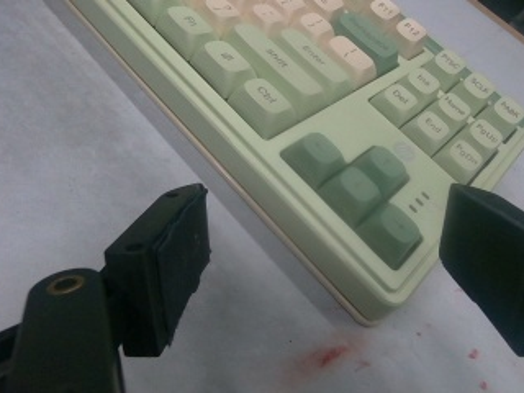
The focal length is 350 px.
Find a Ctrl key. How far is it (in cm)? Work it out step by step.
Position in the image: (257, 102)
Opposite edges: (242, 85), (284, 129)
Size in pixels = sqrt((284 - 242)**2 + (129 - 85)**2) = 61 px
Actual size ~ 2.2 cm
Depth = focal length * actual size / size in pixels = 350 * 2.2 / 61 = 12.6 cm
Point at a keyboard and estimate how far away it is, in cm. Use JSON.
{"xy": [338, 112], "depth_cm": 14.9}
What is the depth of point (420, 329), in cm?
13.3
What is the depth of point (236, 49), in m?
0.146
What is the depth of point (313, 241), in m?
0.121
